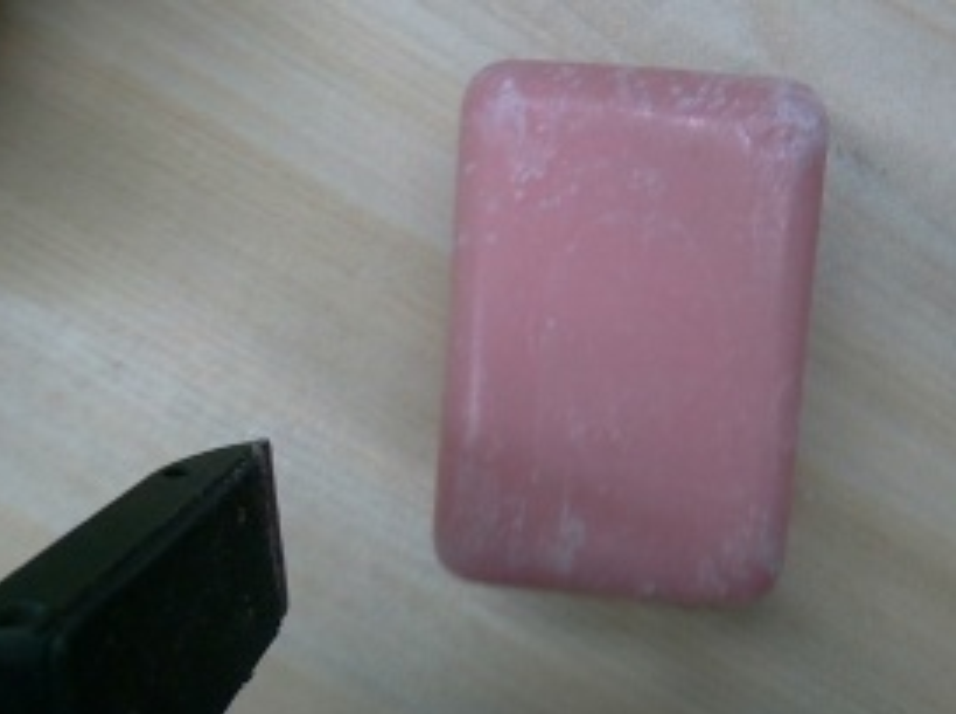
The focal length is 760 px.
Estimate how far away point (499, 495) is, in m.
0.109
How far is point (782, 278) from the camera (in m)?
0.105
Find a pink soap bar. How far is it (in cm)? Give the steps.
Position in the image: (639, 190)
Opposite edges: (605, 594), (649, 71)
Size in the image = √((649 − 605)² + (594 − 71)²) = 525 px
Physical size ≈ 7.5 cm
Depth = focal length × physical size / size in the image = 760 × 7.5 / 525 = 10.9 cm
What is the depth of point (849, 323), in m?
0.137
